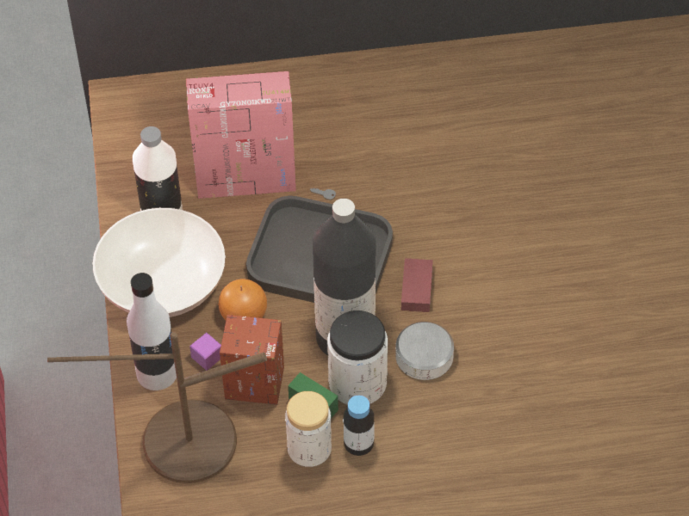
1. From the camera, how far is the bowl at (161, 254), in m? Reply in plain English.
Looks like 2.79m.
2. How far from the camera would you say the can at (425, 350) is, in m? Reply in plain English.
About 2.64m.
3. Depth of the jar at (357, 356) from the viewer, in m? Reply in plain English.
Its depth is about 2.52m.
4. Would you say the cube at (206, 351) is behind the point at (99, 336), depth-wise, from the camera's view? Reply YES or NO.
NO
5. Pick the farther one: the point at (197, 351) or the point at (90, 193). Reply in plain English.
I think the point at (90, 193).
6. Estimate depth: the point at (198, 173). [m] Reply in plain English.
Depth: 2.81m.
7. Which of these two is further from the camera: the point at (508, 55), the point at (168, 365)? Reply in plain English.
The point at (508, 55) lies farther out.
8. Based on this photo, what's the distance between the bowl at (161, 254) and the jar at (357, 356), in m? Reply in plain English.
~0.43m
